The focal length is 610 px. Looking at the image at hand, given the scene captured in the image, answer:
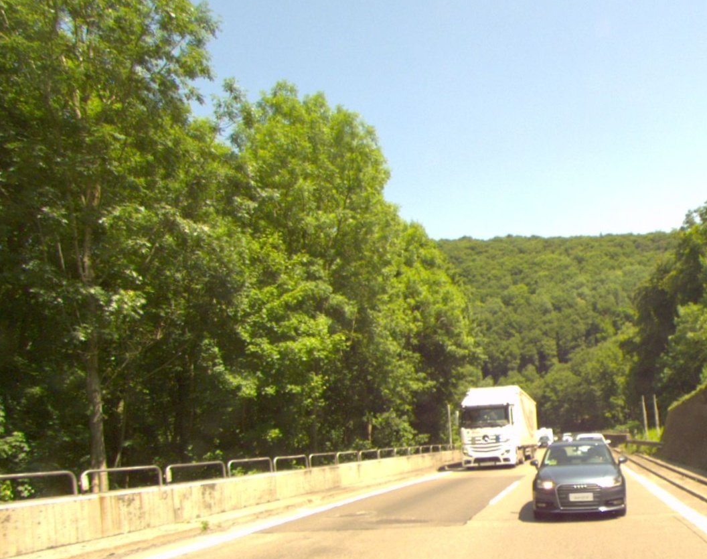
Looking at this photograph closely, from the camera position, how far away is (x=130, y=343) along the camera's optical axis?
19.7 meters

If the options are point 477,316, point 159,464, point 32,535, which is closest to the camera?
point 32,535

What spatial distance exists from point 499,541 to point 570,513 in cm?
275

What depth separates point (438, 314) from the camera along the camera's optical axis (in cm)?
4061

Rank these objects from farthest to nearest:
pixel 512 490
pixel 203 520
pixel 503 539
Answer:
1. pixel 512 490
2. pixel 203 520
3. pixel 503 539

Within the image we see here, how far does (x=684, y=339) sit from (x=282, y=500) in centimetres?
6800

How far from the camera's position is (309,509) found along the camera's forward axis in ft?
51.4

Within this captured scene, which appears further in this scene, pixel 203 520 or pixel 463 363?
pixel 463 363

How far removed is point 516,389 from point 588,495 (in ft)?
66.0

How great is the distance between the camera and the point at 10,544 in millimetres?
9383

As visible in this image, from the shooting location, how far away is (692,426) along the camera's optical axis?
19260 millimetres

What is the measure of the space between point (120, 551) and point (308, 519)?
433cm

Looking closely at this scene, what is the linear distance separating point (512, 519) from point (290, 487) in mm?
7427

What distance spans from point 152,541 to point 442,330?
1420 inches

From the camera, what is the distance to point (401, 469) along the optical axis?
25609 mm

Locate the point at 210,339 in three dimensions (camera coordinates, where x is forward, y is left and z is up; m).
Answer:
(21.52, 4.12, -2.01)

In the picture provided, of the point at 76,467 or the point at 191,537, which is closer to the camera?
the point at 191,537

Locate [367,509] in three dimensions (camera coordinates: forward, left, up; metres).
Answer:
(14.44, -0.25, -5.38)

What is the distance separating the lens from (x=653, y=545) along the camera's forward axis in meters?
6.93

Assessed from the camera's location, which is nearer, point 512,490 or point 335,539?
point 335,539

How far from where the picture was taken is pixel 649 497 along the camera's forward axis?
467 inches

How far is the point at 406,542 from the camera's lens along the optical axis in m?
9.51

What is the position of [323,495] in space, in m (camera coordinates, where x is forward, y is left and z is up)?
(17.91, 0.90, -6.12)
